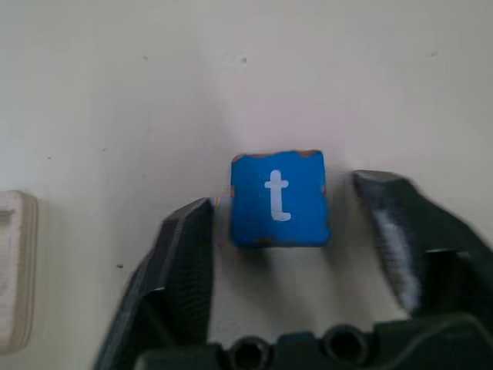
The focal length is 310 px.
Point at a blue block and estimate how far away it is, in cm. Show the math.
Position in the image: (278, 189)
Endpoints: (232, 201), (325, 197)
Span in the image = sqrt((325 - 232)**2 + (201 - 197)**2) = 93 px
Real span ~ 2.9 cm
Distance from the camera = focal length * real span / span in the image = 310 * 2.9 / 93 = 9.7 cm
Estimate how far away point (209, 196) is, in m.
0.11
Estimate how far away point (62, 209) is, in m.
0.12
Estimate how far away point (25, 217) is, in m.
0.11
